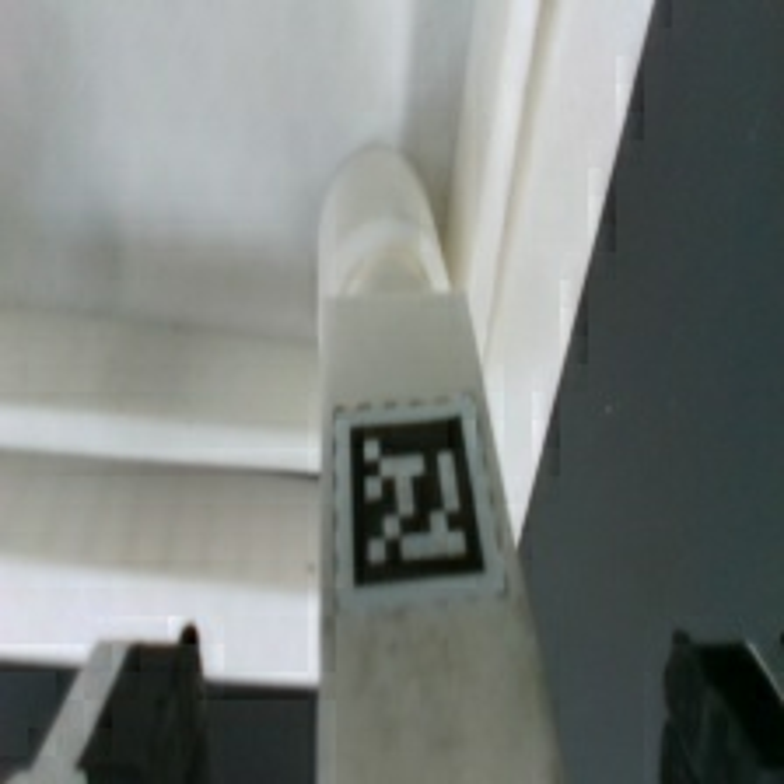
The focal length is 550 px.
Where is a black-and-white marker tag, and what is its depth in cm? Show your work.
Position in the image: (418, 519)
Edges: (336, 512), (489, 493)
Size in the image = √((489 - 336)² + (512 - 493)²) = 154 px
Actual size ≈ 2.6 cm
Distance from the camera = focal length · actual size / size in the image = 550 · 2.6 / 154 = 9.3 cm
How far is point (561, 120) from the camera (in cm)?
12.5
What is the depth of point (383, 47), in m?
0.141
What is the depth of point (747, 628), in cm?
23.9
